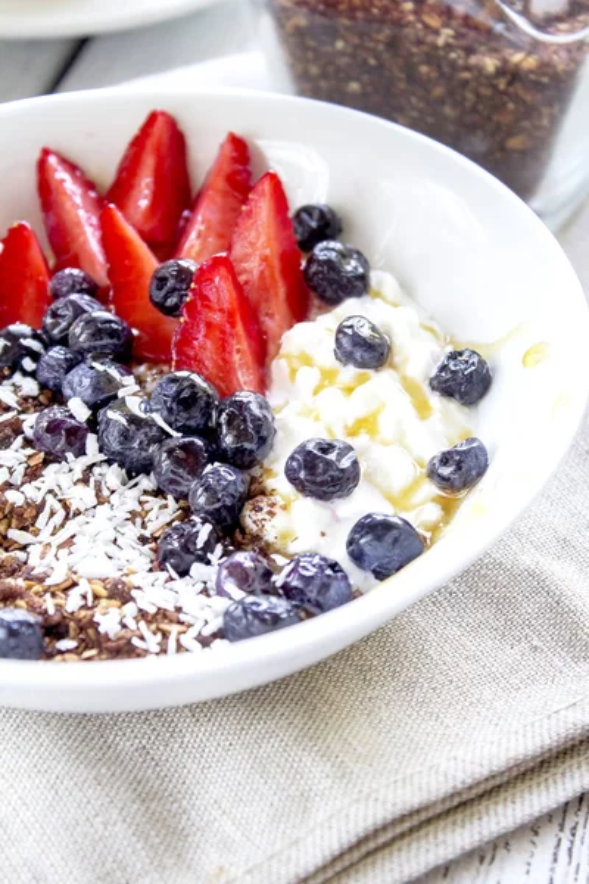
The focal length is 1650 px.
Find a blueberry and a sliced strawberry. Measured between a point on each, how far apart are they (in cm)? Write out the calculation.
Blueberry: at (383, 544), depth ≈ 28.8 cm
Sliced strawberry: at (270, 261), depth ≈ 33.8 cm
Gap in the image plane ≈ 5.8 cm
Depth gap = 33.8 - 28.8 = 5.0 cm
Distance = sqrt(gap in the image plane^2 + depth gap^2) = sqrt(5.8^2 + 5.0^2) = 7.7 cm
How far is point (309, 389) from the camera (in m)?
0.32
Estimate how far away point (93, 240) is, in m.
0.36
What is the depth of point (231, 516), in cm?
29.9
